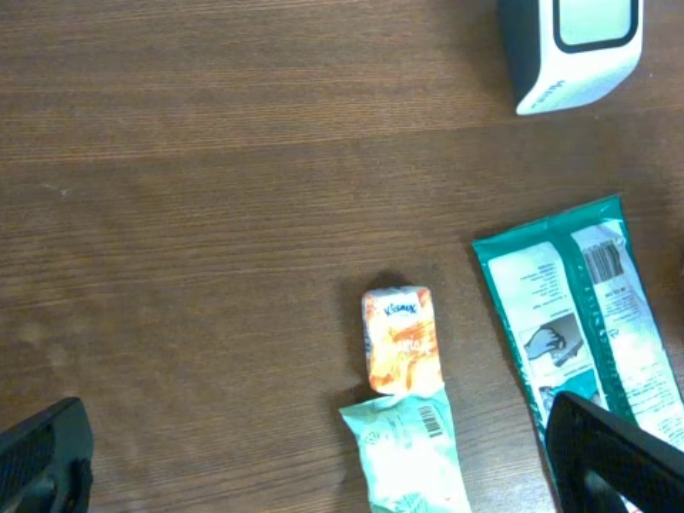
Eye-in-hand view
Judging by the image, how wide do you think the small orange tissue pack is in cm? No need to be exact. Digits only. 5
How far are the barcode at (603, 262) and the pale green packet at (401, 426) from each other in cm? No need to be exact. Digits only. 22
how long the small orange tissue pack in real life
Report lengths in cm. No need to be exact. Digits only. 8
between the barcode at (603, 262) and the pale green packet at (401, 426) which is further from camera barcode
